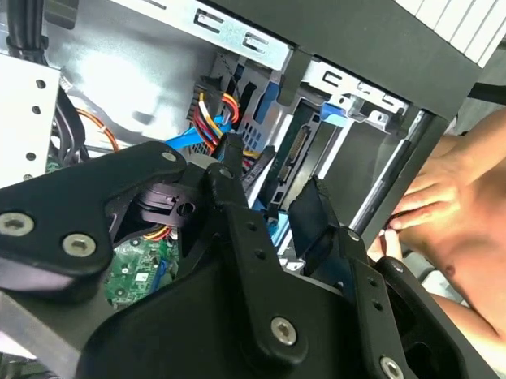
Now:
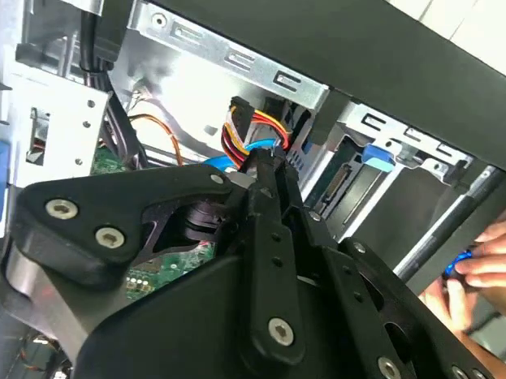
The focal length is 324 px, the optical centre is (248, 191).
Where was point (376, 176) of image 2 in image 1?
[331, 133]
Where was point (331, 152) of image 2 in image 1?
[290, 116]
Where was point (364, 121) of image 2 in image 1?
[324, 78]
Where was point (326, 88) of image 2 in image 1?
[290, 47]
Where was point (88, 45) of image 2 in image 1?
[20, 16]
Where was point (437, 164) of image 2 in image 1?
[380, 115]
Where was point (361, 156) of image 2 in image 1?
[318, 115]
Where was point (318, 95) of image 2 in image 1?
[284, 55]
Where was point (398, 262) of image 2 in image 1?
[356, 212]
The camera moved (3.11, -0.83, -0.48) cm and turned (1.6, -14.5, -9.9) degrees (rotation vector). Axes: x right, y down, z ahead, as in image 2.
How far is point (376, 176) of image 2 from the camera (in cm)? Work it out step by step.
Match in image 1: (331, 133)
Lens distortion: small
Without the rotation = (331, 133) rotated by (-1.6, 14.5, 9.9) degrees = (435, 161)
Parallax in x = 435 − 376 = 59 px
Pixels from centre = 435 − 248 = 187 px
Depth = (focal length × move right − pixels from centre × move ahead) ÷ parallax = (324 × 3.11 − 187 × (-0.48)) ÷ 59 = (1007.64 − (-89.76)) ÷ 59 = 1097.4 ÷ 59 = 18.6 cm
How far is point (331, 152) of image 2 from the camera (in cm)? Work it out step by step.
Match in image 1: (290, 116)
Lens distortion: small
Without the rotation = (290, 116) rotated by (-1.6, 14.5, 9.9) degrees = (390, 137)
Parallax in x = 390 − 331 = 59 px
Pixels from centre = 390 − 248 = 142 px
Depth = (focal length × move right − pixels from centre × move ahead) ÷ parallax = (324 × 3.11 − 142 × (-0.48)) ÷ 59 = (1007.64 − (-68.16)) ÷ 59 = 1075.8 ÷ 59 = 18.2 cm
